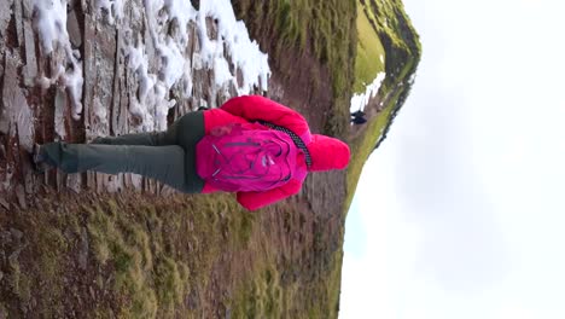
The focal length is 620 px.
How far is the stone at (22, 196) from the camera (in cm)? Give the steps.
Opposite edges: (18, 183), (24, 208)
Real span: about 17.8 cm
Span in the image = sqrt((24 - 18)^2 + (208 - 183)^2) = 26 px
Depth = focal length * real span / span in the image = 620 * 17.8 / 26 = 424.5 cm
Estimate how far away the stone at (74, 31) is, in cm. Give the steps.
Opposite edges: (69, 11), (78, 48)
Real span: about 31.4 cm
Span in the image = sqrt((78 - 69)^2 + (48 - 11)^2) = 38 px
Depth = focal length * real span / span in the image = 620 * 31.4 / 38 = 512.3 cm
